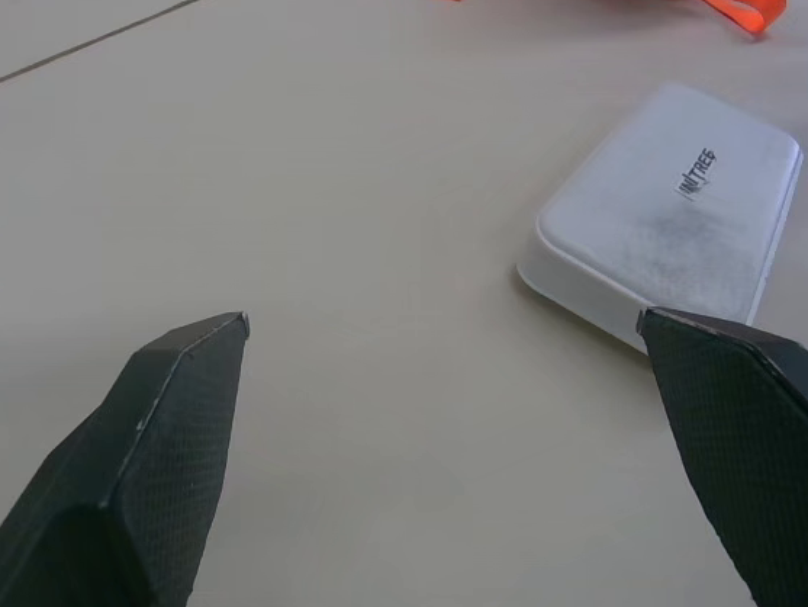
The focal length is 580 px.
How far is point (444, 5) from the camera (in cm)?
37.9
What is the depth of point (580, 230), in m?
0.21
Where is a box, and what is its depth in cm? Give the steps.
Location: (670, 209)
Edge pixels: (575, 172), (771, 270)
Size in pixels = √((771 - 575)² + (270 - 172)²) = 219 px
True size ≈ 8.4 cm
Distance = focal length · true size / size in pixels = 580 · 8.4 / 219 = 22.2 cm
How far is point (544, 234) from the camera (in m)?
0.21
